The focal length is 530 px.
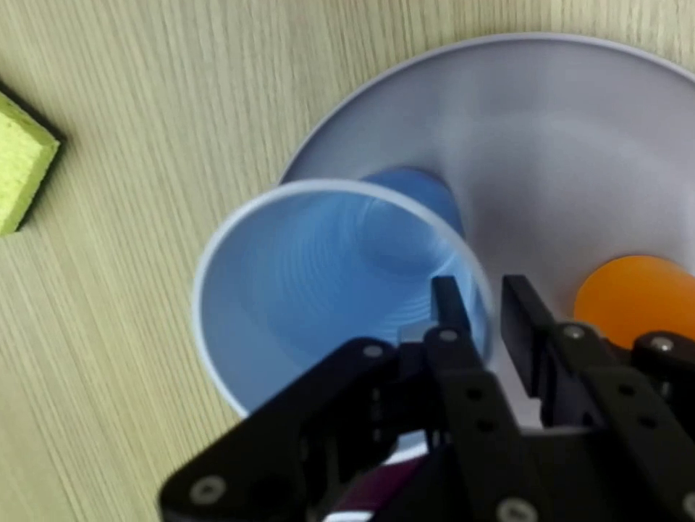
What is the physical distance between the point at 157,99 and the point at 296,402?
0.738 ft

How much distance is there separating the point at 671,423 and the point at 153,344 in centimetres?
30.4

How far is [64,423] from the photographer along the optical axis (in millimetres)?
376

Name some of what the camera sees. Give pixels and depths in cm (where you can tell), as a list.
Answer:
- table (156, 130): 28.6 cm
- blue cup (323, 275)
- grey plate (568, 144): 23.2 cm

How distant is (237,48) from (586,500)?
24.5 cm

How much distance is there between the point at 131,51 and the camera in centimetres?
27.4

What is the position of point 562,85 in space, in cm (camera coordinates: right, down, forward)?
(9.4, -7.6, 22.5)

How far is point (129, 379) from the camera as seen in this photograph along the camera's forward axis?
349mm

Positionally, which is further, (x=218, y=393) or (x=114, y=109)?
(x=218, y=393)

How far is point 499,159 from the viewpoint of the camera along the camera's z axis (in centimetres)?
24.3

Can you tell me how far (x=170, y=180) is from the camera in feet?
0.964

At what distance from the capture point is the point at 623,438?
0.084 meters

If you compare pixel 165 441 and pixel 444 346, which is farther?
pixel 165 441

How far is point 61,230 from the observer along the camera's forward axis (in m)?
0.322

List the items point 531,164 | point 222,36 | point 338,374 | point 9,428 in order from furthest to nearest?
1. point 9,428
2. point 222,36
3. point 531,164
4. point 338,374

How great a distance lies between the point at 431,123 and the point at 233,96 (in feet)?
0.329

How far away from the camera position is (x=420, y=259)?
251 millimetres

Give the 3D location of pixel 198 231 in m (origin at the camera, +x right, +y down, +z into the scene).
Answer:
(-0.082, -0.016, 0.301)
